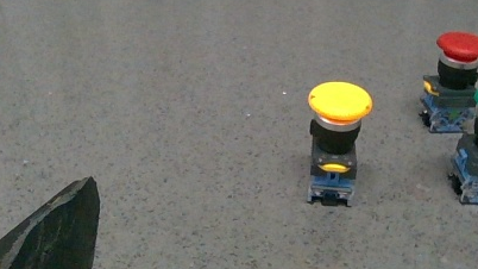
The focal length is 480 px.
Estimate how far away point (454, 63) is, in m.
0.36
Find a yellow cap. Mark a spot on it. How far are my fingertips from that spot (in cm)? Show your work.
Where the fingertips would meet: at (284, 189), depth: about 10.2 cm
Yellow cap: at (343, 102), depth: about 28.6 cm
Forward = object depth - fingertip depth = 28.6 - 10.2 = 18.4 cm
Right of the fingertips: about 5.1 cm
Down from the fingertips: about -1.3 cm
Distance = sqrt(forward^2 + right^2 + down^2) = sqrt(18.4^2 + 5.1^2 + (-1.3)^2) = 19.1 cm
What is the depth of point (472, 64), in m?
0.35
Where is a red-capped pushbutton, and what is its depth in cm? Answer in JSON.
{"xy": [464, 47], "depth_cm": 35.4}
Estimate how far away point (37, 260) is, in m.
0.07
